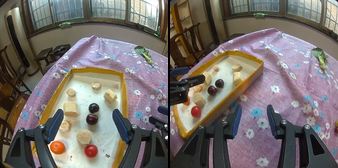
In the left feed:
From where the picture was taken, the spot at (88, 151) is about 12 centimeters away.
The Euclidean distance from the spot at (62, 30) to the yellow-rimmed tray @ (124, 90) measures 141 centimeters.
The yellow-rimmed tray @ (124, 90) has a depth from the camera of 19 centimeters.
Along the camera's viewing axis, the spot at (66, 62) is 32 centimeters out.
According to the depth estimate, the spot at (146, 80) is 25 centimeters from the camera.
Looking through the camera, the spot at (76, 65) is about 34 centimeters away.
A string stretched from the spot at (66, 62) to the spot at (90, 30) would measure 105 centimeters.
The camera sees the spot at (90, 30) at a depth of 103 centimeters.
